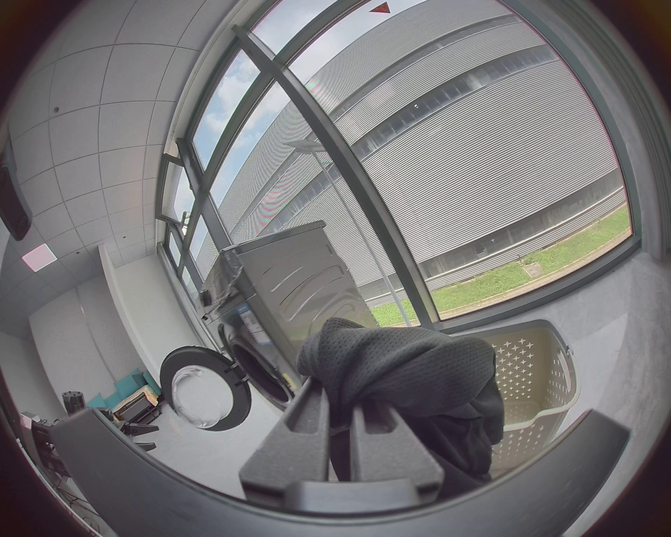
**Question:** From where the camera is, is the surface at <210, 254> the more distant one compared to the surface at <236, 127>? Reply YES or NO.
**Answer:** YES

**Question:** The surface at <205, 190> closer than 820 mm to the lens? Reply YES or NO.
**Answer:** NO

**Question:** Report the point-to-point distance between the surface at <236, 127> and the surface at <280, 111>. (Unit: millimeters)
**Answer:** 475

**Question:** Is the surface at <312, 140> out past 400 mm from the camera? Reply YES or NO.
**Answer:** YES

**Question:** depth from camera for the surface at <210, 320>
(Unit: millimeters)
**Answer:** 595

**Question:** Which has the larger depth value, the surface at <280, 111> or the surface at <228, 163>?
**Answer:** surface at <228, 163>

